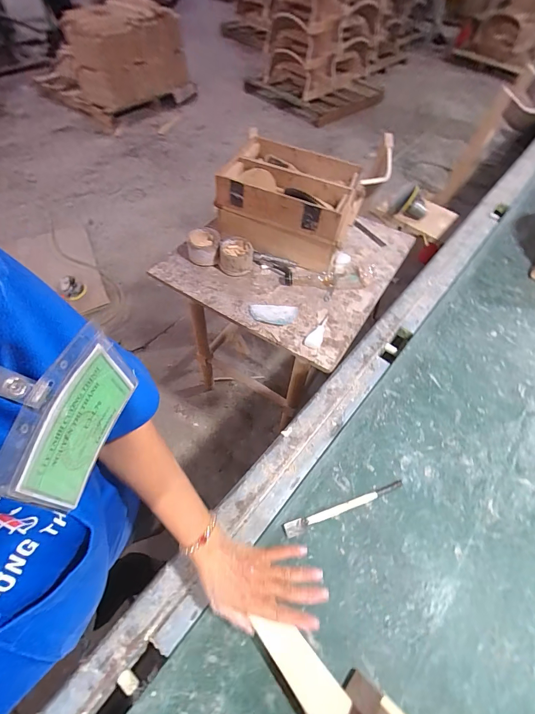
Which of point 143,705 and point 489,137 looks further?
point 489,137

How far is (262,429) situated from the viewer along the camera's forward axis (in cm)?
128.8

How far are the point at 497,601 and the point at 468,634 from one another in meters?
0.067

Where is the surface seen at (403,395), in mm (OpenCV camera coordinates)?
(264, 74, 647)

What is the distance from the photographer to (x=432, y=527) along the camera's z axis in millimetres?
522

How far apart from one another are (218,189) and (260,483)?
65.1 cm

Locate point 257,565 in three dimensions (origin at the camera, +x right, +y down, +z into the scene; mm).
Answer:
(-13, 272, 435)

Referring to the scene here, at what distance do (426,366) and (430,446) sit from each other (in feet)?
0.573

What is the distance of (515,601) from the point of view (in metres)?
0.473

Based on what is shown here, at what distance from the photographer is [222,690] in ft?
1.326

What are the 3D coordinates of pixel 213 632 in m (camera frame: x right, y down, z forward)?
(-0.070, 0.357, 0.432)

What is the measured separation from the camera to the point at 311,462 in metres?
0.565

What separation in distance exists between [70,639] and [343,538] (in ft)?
1.270

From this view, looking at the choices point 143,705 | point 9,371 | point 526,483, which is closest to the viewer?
point 9,371

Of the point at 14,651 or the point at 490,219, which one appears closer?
the point at 14,651

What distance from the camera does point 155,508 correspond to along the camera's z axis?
0.386 metres

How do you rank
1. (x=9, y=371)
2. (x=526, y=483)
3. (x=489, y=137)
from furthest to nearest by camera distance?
(x=489, y=137) > (x=526, y=483) > (x=9, y=371)

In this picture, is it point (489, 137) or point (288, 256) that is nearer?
point (288, 256)

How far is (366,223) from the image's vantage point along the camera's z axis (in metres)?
1.027

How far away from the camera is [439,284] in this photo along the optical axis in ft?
2.764

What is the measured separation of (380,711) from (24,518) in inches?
16.71

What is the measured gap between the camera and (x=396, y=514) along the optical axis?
526 millimetres

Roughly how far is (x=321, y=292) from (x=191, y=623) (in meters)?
0.684
